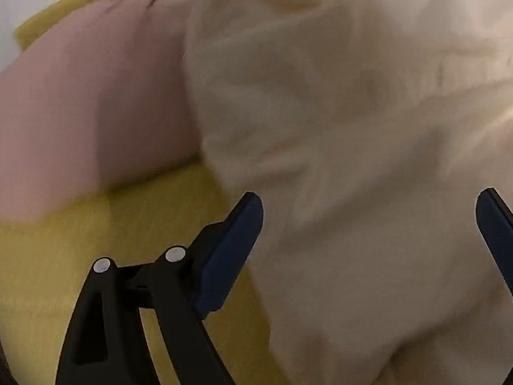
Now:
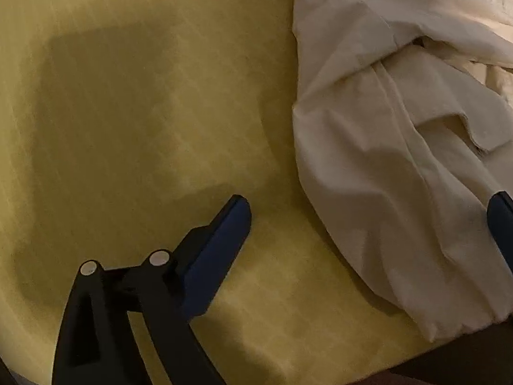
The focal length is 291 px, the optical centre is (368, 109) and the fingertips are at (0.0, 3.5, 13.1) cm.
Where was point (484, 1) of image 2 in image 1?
[506, 85]
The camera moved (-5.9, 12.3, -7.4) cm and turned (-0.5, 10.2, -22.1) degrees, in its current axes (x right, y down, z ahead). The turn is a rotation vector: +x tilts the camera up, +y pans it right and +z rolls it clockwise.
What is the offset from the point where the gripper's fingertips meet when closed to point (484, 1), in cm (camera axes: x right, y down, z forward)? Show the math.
Same point in image 1: (506, 85)
Lens distortion: too large to triangulate
Depth by eye ≈ 25.0 cm
Right of the camera ≈ 11.2 cm
Down from the camera ≈ -10.4 cm
From the fingertips = (right, down, depth) − fingertips = (11.2, -10.4, 25.0) − (0.0, 3.5, 13.1) = (11.2, -13.9, 11.9) cm
Between the fingers? no
